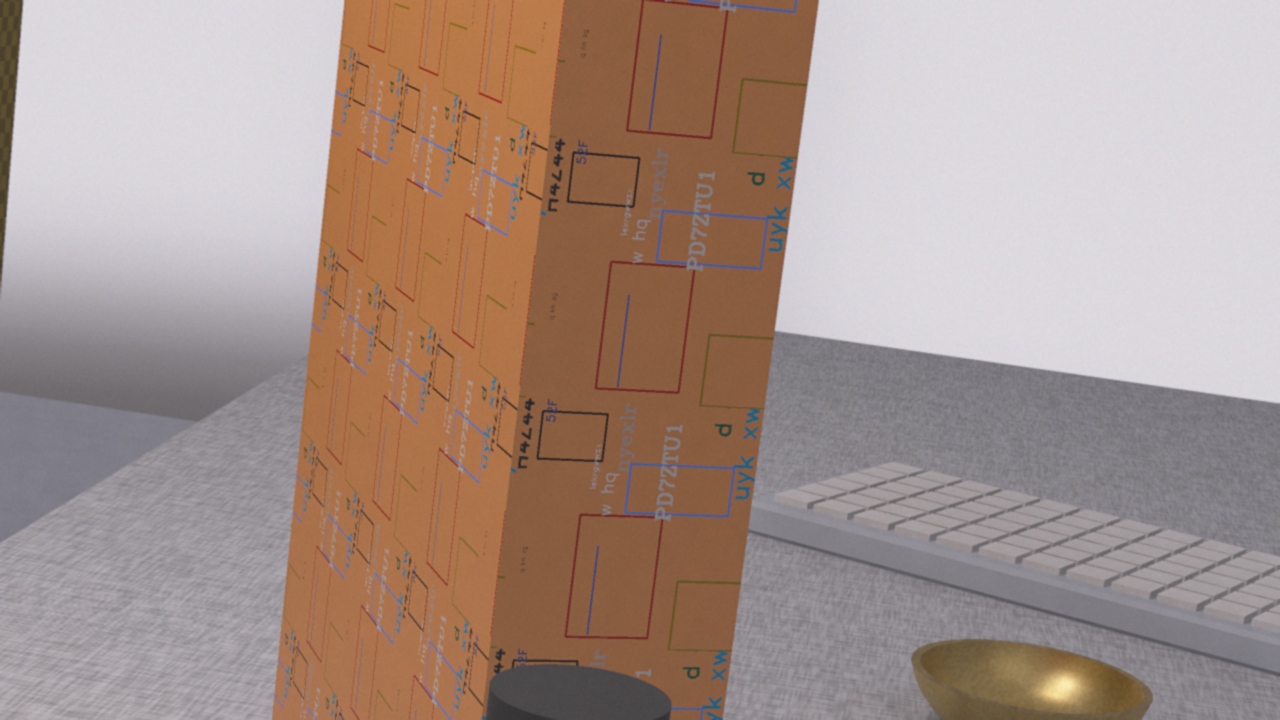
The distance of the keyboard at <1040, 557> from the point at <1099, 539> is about 54 mm.
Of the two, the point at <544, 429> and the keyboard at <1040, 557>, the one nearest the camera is the point at <544, 429>.
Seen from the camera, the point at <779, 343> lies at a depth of 1548 mm.
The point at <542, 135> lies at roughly 523 mm from the camera.
